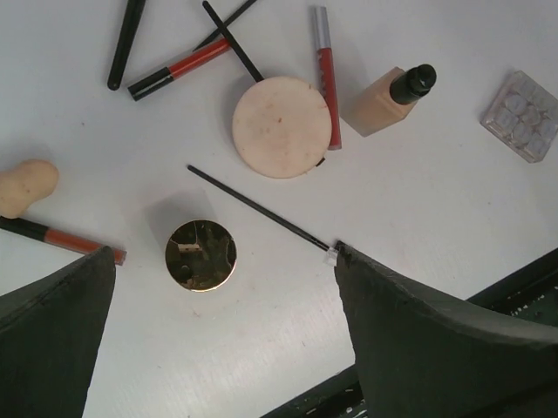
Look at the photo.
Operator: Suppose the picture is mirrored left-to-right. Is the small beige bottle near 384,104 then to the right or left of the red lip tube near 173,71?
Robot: Left
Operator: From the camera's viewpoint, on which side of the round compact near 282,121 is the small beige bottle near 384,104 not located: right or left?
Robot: Left
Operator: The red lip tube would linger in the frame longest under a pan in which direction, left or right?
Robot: Left
